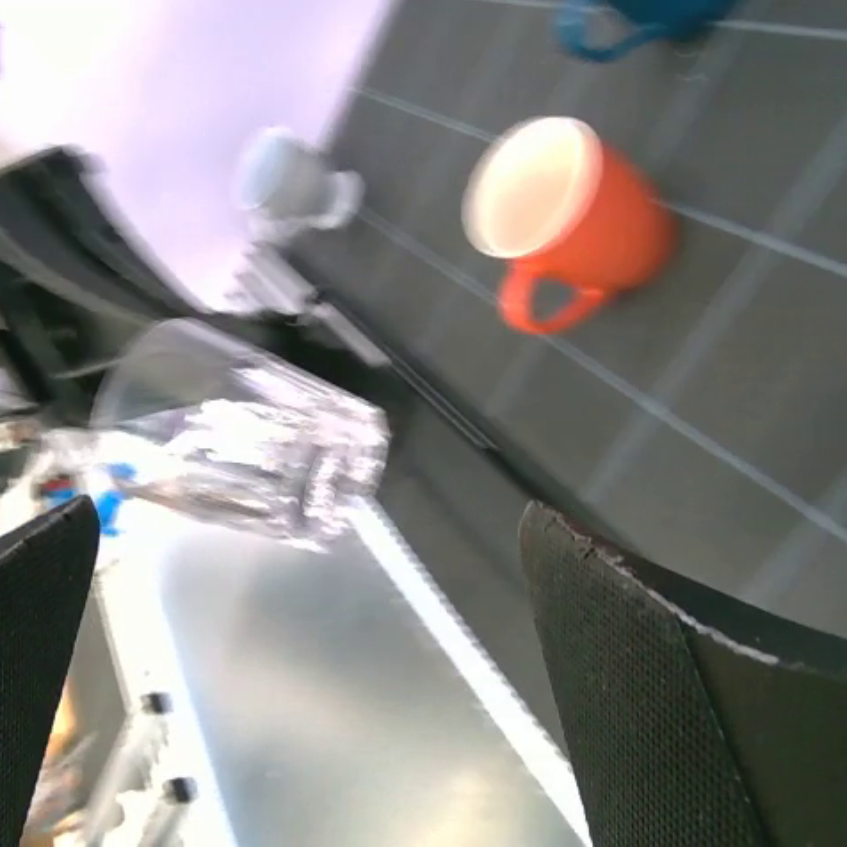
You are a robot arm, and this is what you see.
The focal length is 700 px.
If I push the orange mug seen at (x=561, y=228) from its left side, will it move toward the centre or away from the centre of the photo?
Away from the centre.
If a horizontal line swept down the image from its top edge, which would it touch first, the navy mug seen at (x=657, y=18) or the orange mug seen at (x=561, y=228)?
The navy mug.
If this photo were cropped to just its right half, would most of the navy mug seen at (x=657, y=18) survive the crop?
Yes.
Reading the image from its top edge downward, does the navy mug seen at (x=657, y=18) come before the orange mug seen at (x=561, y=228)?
Yes.
